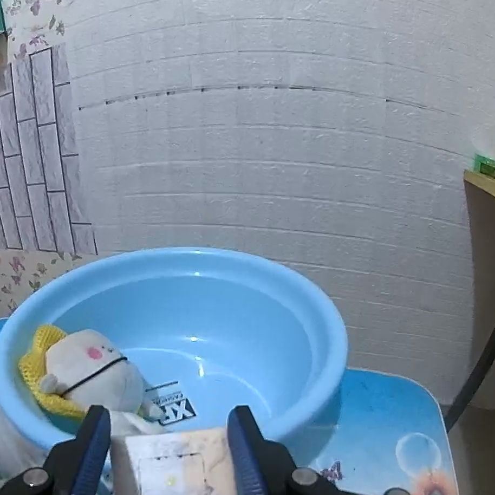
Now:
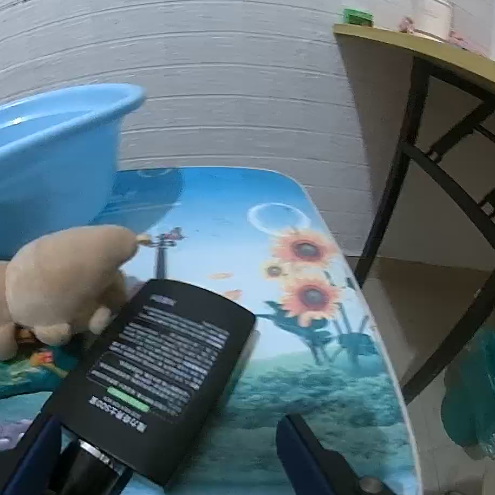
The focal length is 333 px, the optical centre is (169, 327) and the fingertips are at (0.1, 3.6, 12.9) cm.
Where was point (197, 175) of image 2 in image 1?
[352, 383]
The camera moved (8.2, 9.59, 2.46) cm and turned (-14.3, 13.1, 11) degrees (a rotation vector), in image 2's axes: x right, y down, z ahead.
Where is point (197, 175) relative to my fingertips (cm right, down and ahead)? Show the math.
Match in image 1: (352, 383)
Lens distortion: too large to triangulate
Estimated depth ≈ 29.6 cm
Right of the camera ≈ 2.7 cm
Down from the camera ≈ -14.6 cm
From the fingertips = (right, down, depth) - fingertips = (2.7, -14.6, 29.6) - (0.1, 3.6, 12.9) = (2.6, -18.2, 16.7) cm
Between the fingers? no
